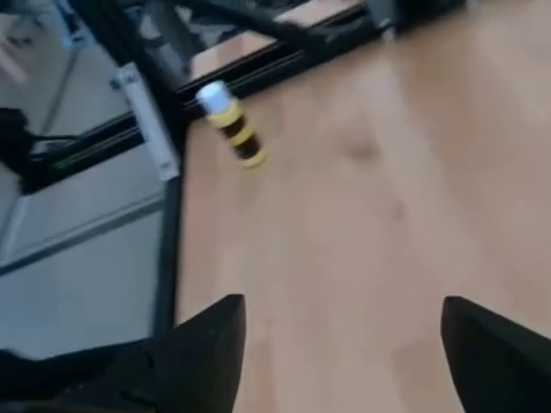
To line the gripper up with the white cap, it needs to move 11 cm left.
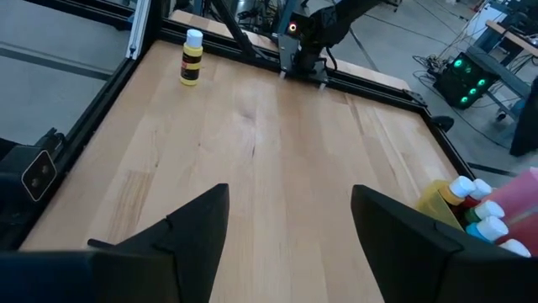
To line the gripper up with the yellow bottle at column 193, row 50, it needs to move 14 cm left.
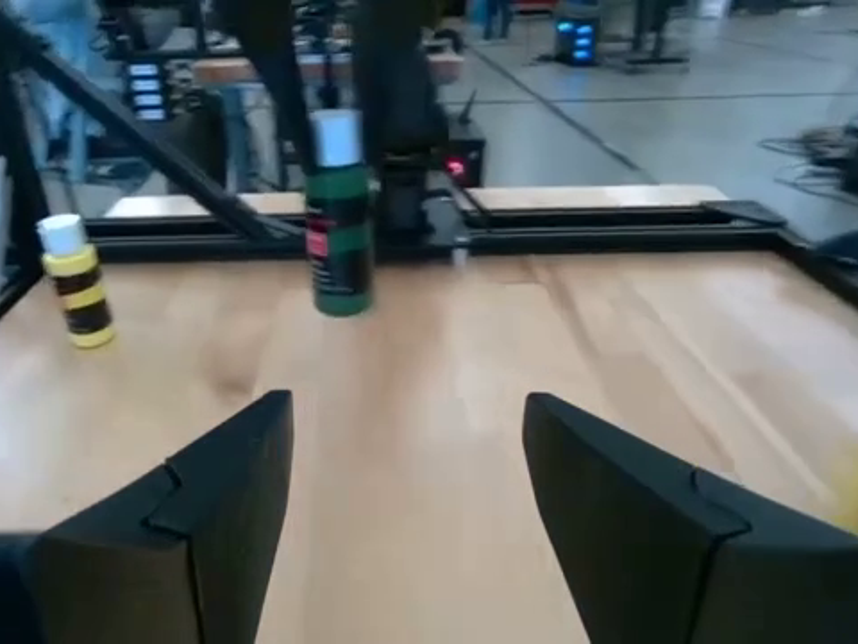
To line the gripper up with the white cap at column 336, row 122, it needs to move 2 cm left.
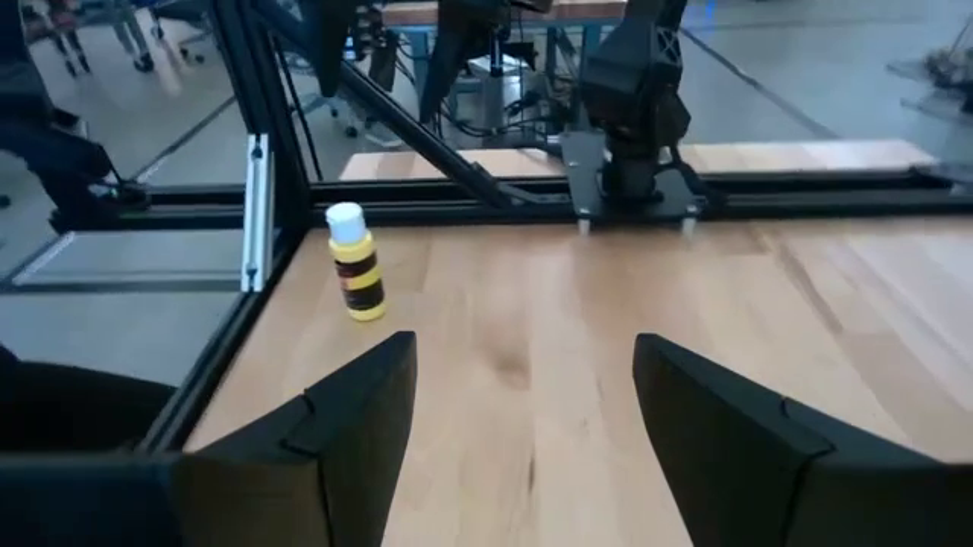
To line the gripper up with the yellow bottle, it needs to move 11 cm left.
